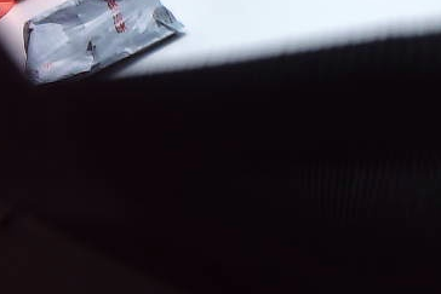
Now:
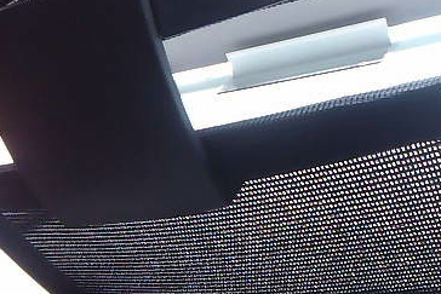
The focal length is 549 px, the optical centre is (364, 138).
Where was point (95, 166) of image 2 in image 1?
out of view
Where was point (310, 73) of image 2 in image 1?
out of view
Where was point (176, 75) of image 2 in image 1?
out of view
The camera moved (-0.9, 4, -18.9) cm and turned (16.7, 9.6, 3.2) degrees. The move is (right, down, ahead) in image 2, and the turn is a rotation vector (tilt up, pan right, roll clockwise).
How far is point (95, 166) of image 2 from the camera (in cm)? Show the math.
Same point in image 1: out of view, so can't triangulate
Depth ≈ 37.5 cm
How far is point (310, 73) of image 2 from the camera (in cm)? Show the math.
Same point in image 1: out of view, so can't triangulate
Depth ≈ 107.6 cm
